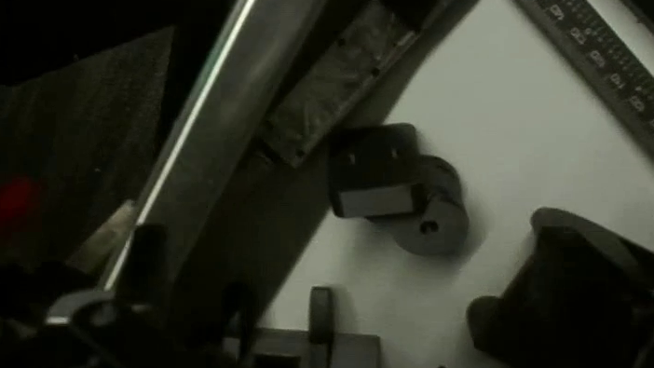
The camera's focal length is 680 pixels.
<question>Which is the far one, the spot at column 99, row 235 or the spot at column 17, row 146? Tell me briefly.</question>
<answer>The spot at column 17, row 146 is deeper.</answer>
